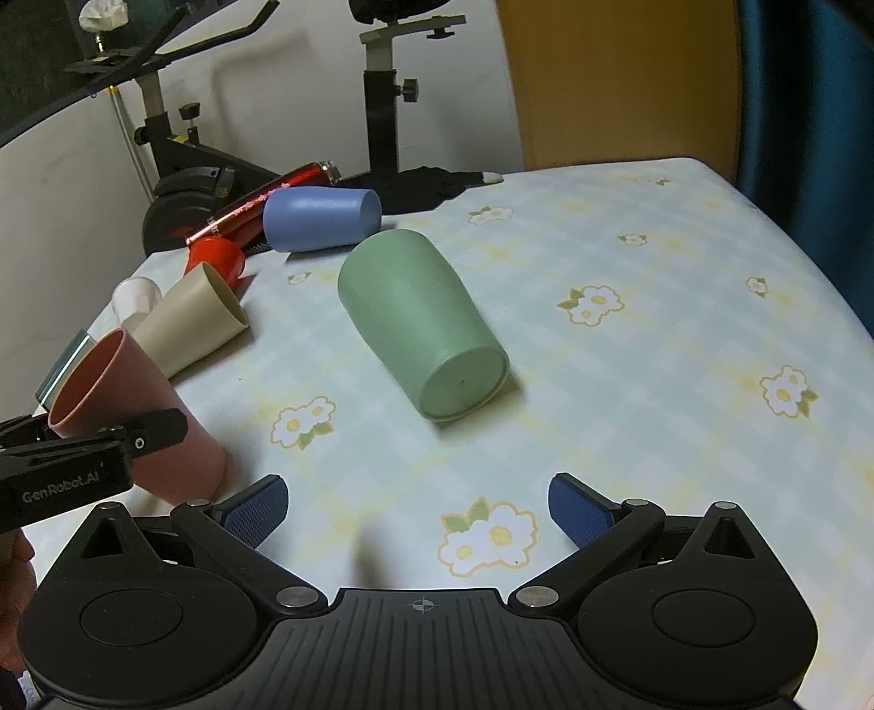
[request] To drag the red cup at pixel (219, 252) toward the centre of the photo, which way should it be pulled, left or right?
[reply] right
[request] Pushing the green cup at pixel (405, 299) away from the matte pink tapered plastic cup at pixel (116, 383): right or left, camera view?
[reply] right
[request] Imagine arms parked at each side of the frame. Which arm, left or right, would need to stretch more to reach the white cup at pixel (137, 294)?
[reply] right
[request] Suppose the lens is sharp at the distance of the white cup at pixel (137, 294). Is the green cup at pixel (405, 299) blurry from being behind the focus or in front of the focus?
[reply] in front of the focus
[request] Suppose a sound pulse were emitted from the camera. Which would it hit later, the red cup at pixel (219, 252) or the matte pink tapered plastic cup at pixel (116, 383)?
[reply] the red cup
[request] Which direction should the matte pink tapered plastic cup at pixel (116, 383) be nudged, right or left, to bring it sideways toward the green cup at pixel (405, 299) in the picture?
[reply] right
